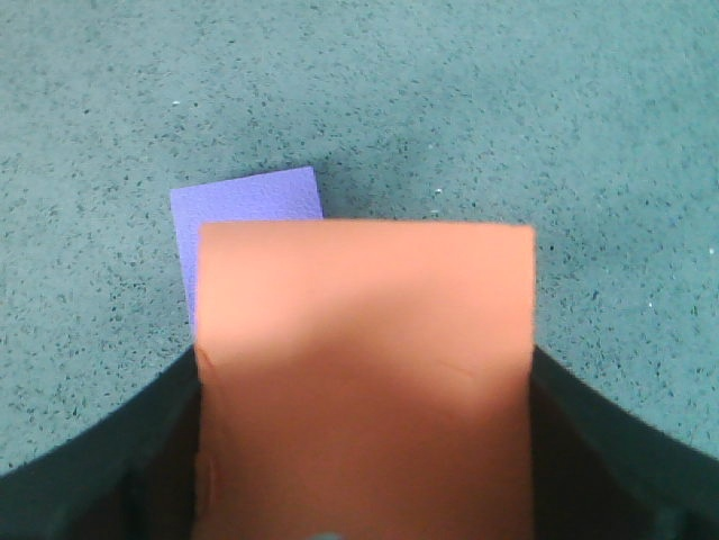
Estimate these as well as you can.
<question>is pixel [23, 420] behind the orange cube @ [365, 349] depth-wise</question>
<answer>yep</answer>
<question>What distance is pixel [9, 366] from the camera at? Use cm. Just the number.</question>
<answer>27.0</answer>
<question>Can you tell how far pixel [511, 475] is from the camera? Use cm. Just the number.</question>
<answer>9.8</answer>
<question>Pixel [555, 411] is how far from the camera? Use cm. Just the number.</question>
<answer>8.7</answer>
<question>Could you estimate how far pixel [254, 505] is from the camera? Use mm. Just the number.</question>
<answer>95</answer>
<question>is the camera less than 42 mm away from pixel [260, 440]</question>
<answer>nope</answer>
